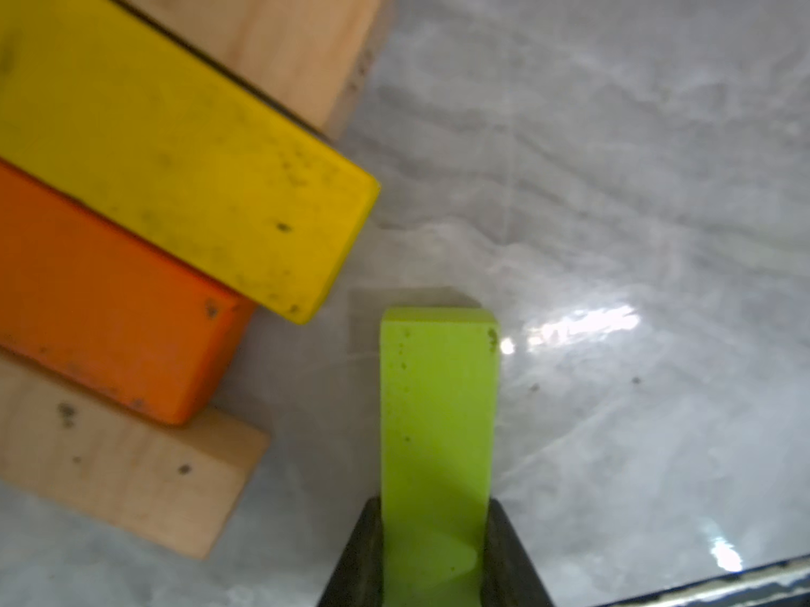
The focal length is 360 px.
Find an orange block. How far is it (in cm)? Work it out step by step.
Location: (30, 271)
Edges: (11, 349), (89, 211)
Size in pixels = sqrt((89 - 11)^2 + (349 - 211)^2) = 159 px
Real size ≈ 3.0 cm
Distance from the camera = focal length * real size / size in pixels = 360 * 3.0 / 159 = 6.8 cm
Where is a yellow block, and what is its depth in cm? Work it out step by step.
Location: (59, 81)
Edges: (88, 206), (180, 45)
Size in pixels = sqrt((180 - 88)^2 + (206 - 45)^2) = 185 px
Real size ≈ 2.9 cm
Distance from the camera = focal length * real size / size in pixels = 360 * 2.9 / 185 = 5.6 cm
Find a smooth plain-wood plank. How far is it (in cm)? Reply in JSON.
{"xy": [302, 47], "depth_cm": 5.8}
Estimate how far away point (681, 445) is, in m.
0.099
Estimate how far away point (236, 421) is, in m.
0.087
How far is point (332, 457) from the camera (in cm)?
9.3
